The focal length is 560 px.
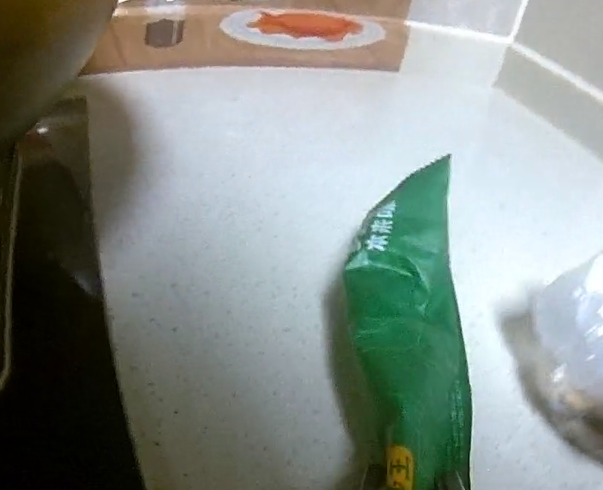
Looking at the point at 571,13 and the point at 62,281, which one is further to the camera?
the point at 571,13

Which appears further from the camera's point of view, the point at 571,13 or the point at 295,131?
the point at 571,13

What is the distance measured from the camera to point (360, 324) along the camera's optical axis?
186mm

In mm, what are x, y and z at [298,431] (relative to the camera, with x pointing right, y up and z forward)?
(-2, -67, 192)

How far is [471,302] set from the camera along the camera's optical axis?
267mm

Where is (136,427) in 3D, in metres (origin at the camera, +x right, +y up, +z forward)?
(-0.061, -0.062, 0.185)

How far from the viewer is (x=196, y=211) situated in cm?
30.0

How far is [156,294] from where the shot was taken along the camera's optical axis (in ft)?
0.80

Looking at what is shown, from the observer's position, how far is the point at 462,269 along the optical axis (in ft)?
0.95

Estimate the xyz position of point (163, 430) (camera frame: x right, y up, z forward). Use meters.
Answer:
(-0.051, -0.063, 0.185)

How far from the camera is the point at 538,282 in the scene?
0.29 m

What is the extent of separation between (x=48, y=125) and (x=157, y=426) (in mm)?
267

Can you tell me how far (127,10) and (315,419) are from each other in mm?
407

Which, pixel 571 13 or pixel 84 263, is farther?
pixel 571 13

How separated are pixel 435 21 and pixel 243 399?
1.649 ft

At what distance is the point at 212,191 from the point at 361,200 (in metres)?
0.09

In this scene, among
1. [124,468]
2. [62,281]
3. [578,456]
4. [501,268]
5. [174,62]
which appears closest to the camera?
[124,468]

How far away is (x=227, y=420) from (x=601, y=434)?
0.15 meters

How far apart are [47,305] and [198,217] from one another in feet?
0.33

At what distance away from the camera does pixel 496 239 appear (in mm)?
322

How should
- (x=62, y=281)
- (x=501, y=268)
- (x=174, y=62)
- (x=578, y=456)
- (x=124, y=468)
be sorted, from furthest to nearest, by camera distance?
(x=174, y=62), (x=501, y=268), (x=62, y=281), (x=578, y=456), (x=124, y=468)

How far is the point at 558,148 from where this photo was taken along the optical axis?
48.3 cm

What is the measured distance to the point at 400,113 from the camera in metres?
0.47
